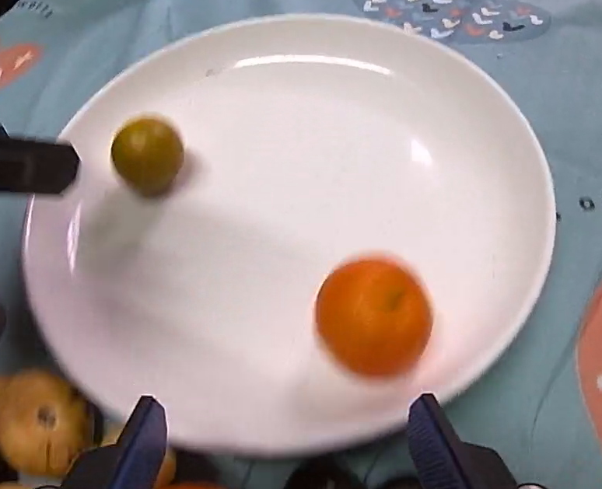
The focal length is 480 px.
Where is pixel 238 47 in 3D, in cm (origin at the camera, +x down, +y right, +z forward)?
(-12.7, -3.9, 28.6)

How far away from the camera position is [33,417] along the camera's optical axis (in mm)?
158

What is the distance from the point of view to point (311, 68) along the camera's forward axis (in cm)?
28.1

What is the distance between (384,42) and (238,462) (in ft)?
0.78

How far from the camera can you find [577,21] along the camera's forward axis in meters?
0.33

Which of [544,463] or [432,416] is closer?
[432,416]

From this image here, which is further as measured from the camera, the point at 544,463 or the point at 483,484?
the point at 544,463

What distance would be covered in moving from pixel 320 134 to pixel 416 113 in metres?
0.06

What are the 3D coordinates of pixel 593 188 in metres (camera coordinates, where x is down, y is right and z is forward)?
(-0.035, 0.166, 0.234)

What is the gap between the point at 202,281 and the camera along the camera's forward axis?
214 millimetres

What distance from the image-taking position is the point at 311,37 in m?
0.28

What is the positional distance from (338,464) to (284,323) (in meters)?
0.07

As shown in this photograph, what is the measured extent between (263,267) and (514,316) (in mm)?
111

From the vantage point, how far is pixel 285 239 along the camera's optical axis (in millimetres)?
223

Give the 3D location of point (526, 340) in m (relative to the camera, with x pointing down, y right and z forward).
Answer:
(0.040, 0.099, 0.190)

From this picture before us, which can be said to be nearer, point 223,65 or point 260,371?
point 260,371

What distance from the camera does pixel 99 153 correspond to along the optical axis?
25.5 centimetres

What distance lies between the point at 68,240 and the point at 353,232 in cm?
14.3

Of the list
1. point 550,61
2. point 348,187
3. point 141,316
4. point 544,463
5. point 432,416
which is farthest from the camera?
point 550,61

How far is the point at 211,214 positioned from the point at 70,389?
0.11 metres

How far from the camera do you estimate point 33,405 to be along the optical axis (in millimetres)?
161

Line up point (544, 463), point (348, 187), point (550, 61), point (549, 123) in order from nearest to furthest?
point (544, 463)
point (348, 187)
point (549, 123)
point (550, 61)

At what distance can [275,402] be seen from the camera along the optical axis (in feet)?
0.58
